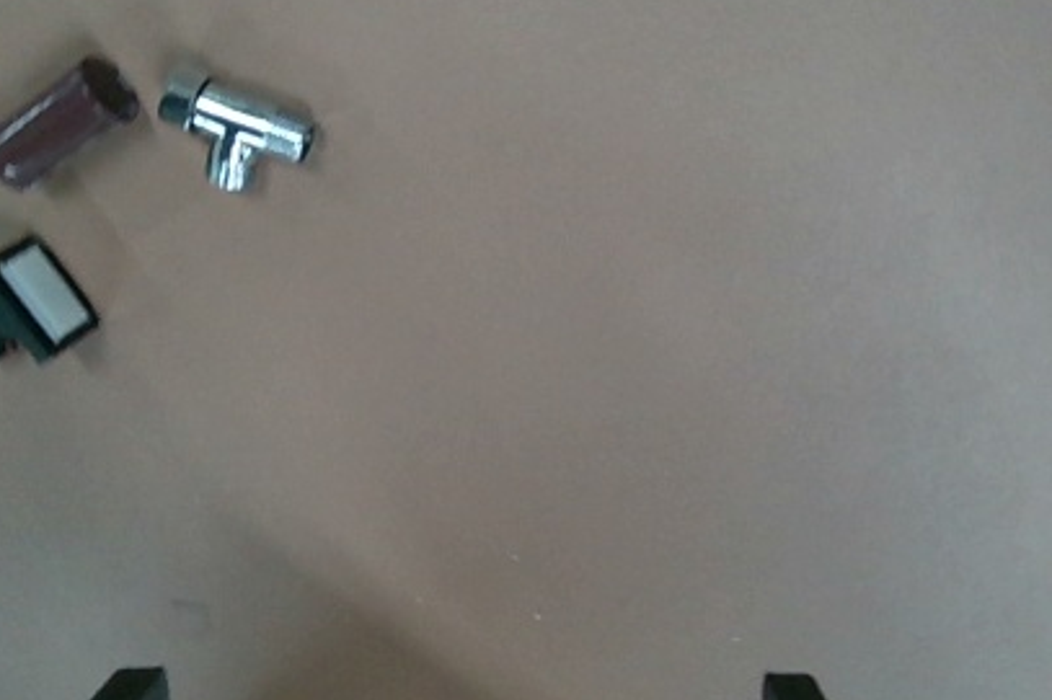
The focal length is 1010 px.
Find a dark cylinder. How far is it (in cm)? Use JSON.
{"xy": [55, 122], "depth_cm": 39.6}
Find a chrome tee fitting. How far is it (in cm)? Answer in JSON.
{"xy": [236, 133], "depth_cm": 39.2}
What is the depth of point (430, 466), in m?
0.463
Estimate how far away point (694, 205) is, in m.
0.397
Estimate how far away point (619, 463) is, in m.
0.448
